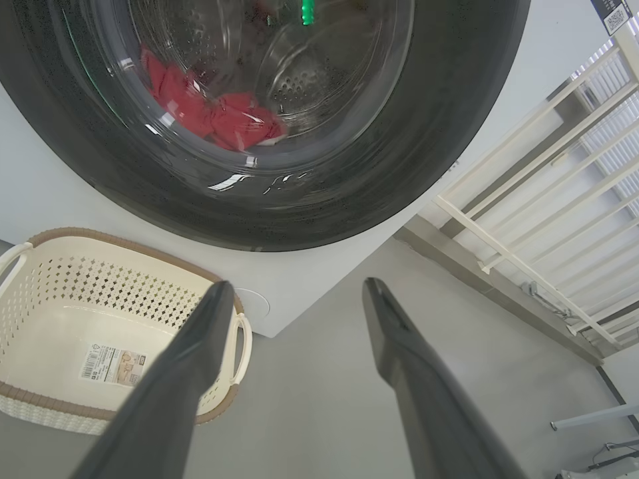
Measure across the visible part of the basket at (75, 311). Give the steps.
True span ~ 23.7 cm
Edge pixels: (0, 408), (130, 241)
Span in the image = sqrt((130 - 0)**2 + (408 - 241)**2) = 212 px
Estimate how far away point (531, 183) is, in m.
1.569
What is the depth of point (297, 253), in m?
0.500
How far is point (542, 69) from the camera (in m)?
0.338
